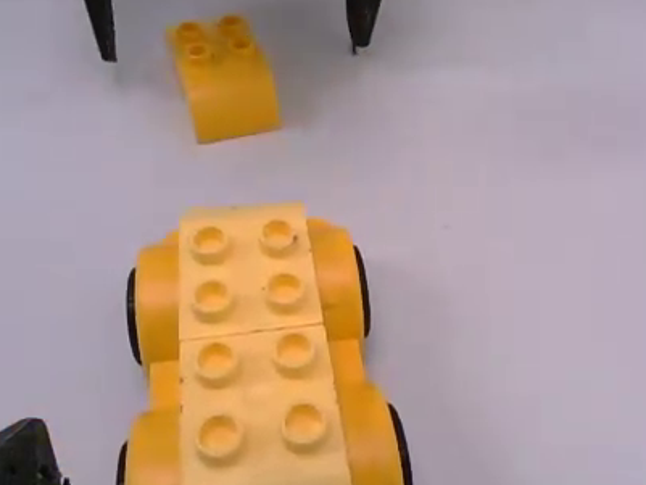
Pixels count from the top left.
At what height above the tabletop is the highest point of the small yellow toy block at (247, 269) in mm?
44

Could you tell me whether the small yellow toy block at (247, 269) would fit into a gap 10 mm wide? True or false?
False.

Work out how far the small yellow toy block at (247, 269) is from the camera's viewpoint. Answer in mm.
149

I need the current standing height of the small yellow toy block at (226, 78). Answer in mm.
24

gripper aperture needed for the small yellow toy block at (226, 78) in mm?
32

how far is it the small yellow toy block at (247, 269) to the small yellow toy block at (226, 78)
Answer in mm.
102

